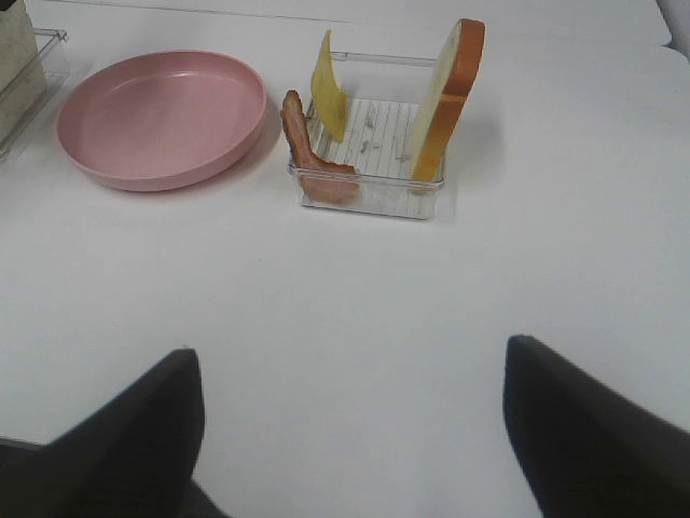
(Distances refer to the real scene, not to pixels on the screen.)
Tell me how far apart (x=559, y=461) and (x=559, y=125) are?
0.523 metres

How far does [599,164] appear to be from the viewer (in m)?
0.523

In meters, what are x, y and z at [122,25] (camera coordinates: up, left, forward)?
(0.274, 0.285, 0.698)

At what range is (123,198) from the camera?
498 millimetres

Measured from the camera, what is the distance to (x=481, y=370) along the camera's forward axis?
1.257ft

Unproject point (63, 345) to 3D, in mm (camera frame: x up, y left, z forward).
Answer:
(-78, 208, 401)

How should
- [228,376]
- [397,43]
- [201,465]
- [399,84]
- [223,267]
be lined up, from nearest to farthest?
1. [201,465]
2. [228,376]
3. [223,267]
4. [399,84]
5. [397,43]

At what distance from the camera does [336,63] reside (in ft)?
1.890

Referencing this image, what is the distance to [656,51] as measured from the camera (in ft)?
2.130

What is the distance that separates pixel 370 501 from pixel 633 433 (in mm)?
284

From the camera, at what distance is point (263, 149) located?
54.2 centimetres

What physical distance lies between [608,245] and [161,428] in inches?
17.45

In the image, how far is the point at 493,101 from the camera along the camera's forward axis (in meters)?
0.588

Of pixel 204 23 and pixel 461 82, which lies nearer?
pixel 461 82

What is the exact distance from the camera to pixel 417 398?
0.370 metres

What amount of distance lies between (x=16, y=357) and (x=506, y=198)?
41.7cm

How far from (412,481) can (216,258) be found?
23.2cm

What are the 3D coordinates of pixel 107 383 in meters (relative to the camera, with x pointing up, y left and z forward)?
(-0.101, 0.167, 0.381)

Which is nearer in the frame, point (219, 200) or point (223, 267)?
point (223, 267)

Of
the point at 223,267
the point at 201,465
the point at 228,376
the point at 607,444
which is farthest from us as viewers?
the point at 223,267

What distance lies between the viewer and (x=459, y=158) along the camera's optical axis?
0.530 metres

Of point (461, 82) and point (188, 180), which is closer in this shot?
point (461, 82)

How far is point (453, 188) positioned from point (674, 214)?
0.630 ft
